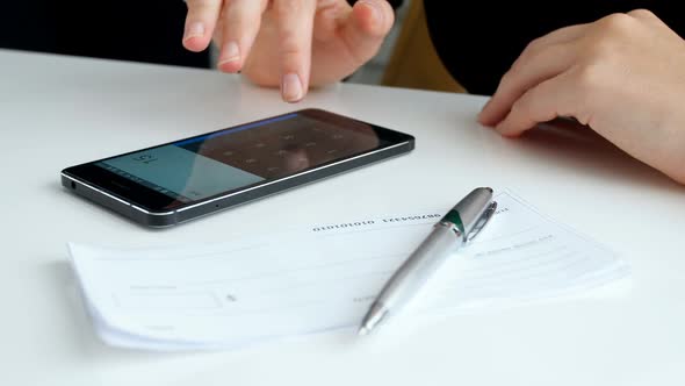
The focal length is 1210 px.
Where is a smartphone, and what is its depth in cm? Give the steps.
Location: (232, 165)
Endpoints: (69, 190), (406, 134)
Span in pixels = √((406 - 69)² + (190 - 134)²) = 342 px
True span ≈ 15.7 cm
Depth = focal length × true span / span in pixels = 1210 × 15.7 / 342 = 55.5 cm
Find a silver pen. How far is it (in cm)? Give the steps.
Location: (431, 255)
Endpoints: (359, 334), (491, 190)
Span in pixels = √((491 - 359)² + (334 - 190)²) = 195 px
True span ≈ 7.6 cm
Depth = focal length × true span / span in pixels = 1210 × 7.6 / 195 = 47.2 cm
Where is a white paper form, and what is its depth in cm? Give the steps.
Location: (325, 279)
Endpoints: (88, 302), (608, 251)
Span in pixels = √((608 - 88)² + (302 - 251)²) = 522 px
True span ≈ 19.9 cm
Depth = focal length × true span / span in pixels = 1210 × 19.9 / 522 = 46.1 cm
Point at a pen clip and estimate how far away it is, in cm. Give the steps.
Location: (482, 221)
Endpoints: (467, 242), (496, 201)
Span in pixels = √((496 - 467)² + (242 - 201)²) = 50 px
True span ≈ 2.1 cm
Depth = focal length × true span / span in pixels = 1210 × 2.1 / 50 = 50.8 cm
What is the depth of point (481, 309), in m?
0.452
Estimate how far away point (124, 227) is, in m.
0.496
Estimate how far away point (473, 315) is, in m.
0.448
